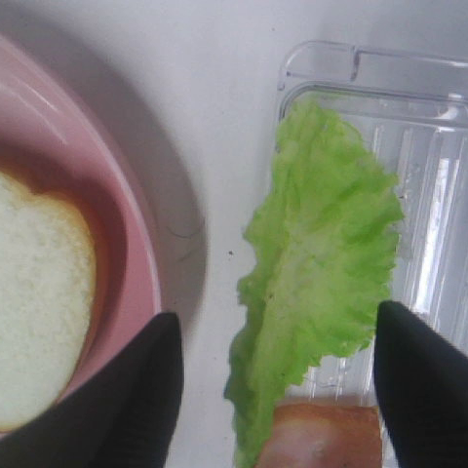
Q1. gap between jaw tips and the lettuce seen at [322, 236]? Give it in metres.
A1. 0.068 m

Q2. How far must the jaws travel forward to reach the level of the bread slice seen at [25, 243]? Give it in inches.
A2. 2.1 in

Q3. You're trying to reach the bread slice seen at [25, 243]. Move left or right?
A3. left

